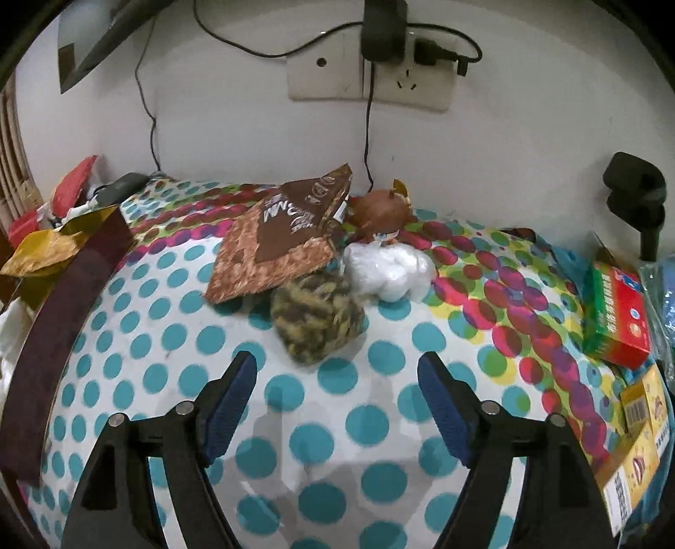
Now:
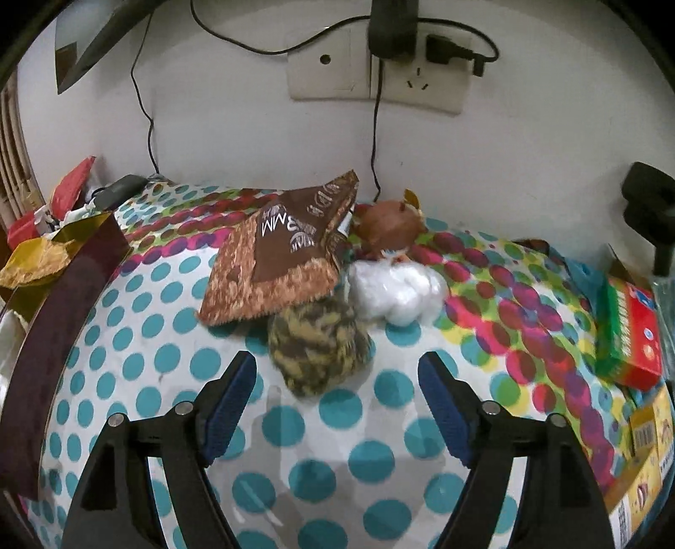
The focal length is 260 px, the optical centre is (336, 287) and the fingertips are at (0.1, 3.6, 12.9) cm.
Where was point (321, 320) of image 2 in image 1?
[319, 289]
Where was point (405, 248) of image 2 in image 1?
[395, 233]
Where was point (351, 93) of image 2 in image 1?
[345, 93]
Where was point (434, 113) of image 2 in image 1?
[423, 112]
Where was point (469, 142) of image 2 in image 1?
[456, 137]
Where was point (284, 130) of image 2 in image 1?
[284, 128]
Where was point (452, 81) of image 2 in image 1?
[439, 81]
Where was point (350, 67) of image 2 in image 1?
[345, 69]
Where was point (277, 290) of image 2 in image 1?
[279, 268]
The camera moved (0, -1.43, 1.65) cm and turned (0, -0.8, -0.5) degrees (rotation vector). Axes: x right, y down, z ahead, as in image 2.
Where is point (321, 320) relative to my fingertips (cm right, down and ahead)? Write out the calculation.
In image 1: (319, 289)
Lens distortion: small
Corrected for the turn = (319, 289) rotated by (0, 0.8, 0.5) degrees = (323, 289)
Disparity in y = 289 - 320 = -31 px
Pixels from centre = 289 - 287 = 2 px
Depth = (focal length * move down - pixels from centre * move ahead) / disparity = (260 * (-1.43) - 2 * 1.65) / (-31) = (-371.8 - 3.3) / (-31) = -375.1 / (-31) = 12.1 cm
Right of the camera = (x - centre x) * depth / focal length = (321 - 336) * 12.1 / 260 = -0.7 cm
Down from the camera = (y - centre y) * depth / focal length = (320 - 287) * 12.1 / 260 = 1.5 cm
Offset = (right, down, depth) - fingertips = (-0.7, 1.5, 12.1) - (0.1, 3.6, 12.9) = (-0.8, -2.1, -0.8) cm
Between the fingers? no
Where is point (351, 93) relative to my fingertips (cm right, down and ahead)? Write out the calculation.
In image 1: (345, 93)
Lens distortion: too large to triangulate
Depth by eye: about 19.6 cm
Right of the camera: about 1.4 cm
Down from the camera: about -18.4 cm
Offset = (right, down, depth) - fingertips = (1.4, -18.4, 19.6) - (0.1, 3.6, 12.9) = (1.3, -22.0, 6.7) cm
Between the fingers? no
